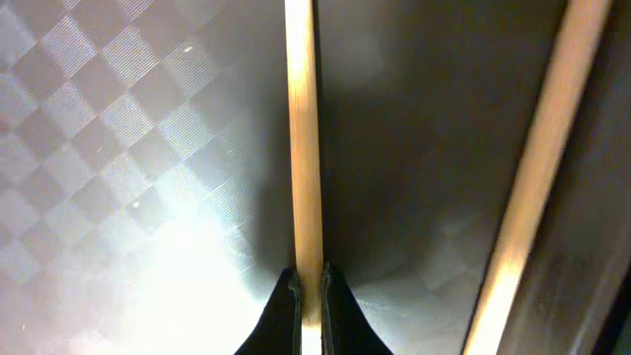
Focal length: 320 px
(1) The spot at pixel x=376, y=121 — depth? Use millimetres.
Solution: Approximately 89 mm.
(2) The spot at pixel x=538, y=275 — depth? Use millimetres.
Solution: Approximately 96 mm.
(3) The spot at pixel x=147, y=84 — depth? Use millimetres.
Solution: Approximately 92 mm.
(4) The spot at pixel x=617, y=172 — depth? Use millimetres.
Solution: Approximately 87 mm.
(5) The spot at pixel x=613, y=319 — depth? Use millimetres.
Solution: Approximately 95 mm.
